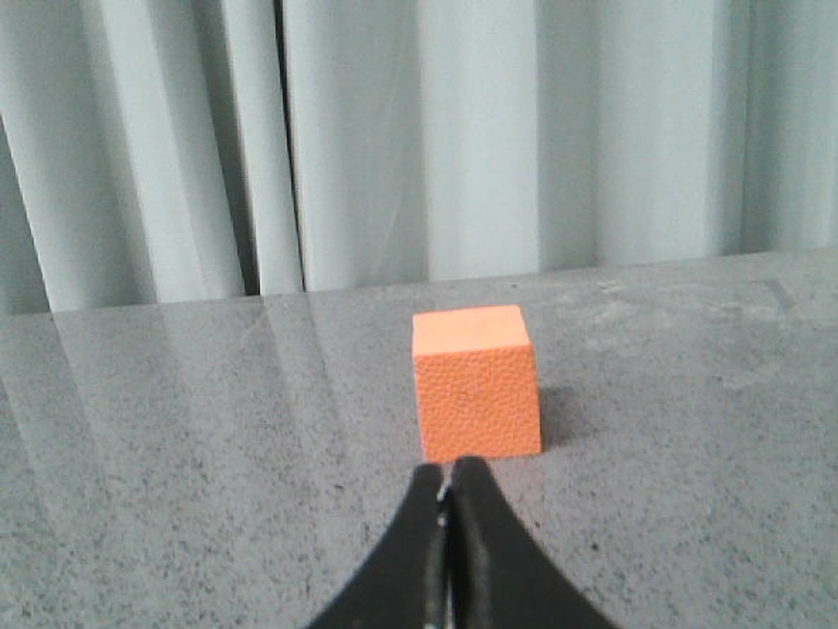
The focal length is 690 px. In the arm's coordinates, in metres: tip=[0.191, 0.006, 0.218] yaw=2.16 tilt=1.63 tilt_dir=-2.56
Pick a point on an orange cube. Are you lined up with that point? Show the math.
Orange cube: pixel (475, 368)
Spot straight below the gripper: below the image
Error right in the image ≈ 0.002 m
Error up in the image ≈ 0.210 m
Image right, in the arm's axes = (cos(yaw), sin(yaw)) = (cos(2.16), sin(2.16)) = (-0.556, 0.831)
Image up, in the arm's axes = (-sin(yaw), cos(yaw)) = (-0.831, -0.556)
Move = error right × image right + error up × image up = 0.002 × (-0.556, 0.831) + 0.210 × (-0.831, -0.556) = (-0.176, -0.115) m
New position = tip + move = (0.191, 0.006) + (-0.176, -0.115) = (0.015, -0.109) m
Distance to move = √((-0.176)² + (-0.115)²) = 0.210 m
Lined up (within 0.02 m)? 0.210 ≥ 0.02, so no
